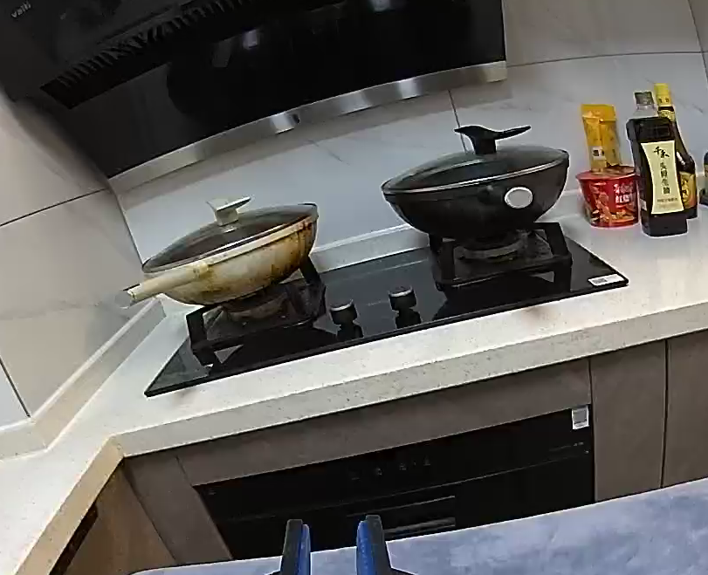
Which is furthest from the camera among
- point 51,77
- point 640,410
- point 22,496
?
point 51,77

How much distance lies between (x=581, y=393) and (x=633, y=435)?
122 millimetres

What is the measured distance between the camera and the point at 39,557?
0.483m

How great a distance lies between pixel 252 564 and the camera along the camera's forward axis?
1.569 ft

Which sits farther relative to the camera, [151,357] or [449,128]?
[449,128]

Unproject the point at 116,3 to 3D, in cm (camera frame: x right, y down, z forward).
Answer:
(-37.7, -49.9, 75.6)

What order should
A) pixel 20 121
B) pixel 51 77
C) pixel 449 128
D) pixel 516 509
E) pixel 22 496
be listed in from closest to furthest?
1. pixel 22 496
2. pixel 516 509
3. pixel 51 77
4. pixel 20 121
5. pixel 449 128

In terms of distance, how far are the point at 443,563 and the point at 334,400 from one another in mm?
300

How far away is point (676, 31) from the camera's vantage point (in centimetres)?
103.8

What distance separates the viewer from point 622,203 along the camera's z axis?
990 millimetres

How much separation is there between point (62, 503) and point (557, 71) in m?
1.236

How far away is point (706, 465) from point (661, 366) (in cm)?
22.6

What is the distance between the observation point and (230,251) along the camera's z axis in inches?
32.06

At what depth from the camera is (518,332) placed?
0.671 metres

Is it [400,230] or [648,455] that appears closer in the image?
[648,455]

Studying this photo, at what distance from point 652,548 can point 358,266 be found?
879mm

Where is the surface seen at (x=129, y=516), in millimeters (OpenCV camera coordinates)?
(-336, 330, 702)

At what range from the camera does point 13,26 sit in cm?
73.5

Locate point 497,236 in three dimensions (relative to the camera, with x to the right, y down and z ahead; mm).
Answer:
(238, -92, 889)

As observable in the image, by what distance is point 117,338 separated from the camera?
1037 millimetres

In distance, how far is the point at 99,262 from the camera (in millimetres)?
1066

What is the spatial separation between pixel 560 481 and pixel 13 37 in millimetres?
1165

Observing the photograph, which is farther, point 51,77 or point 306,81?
point 306,81
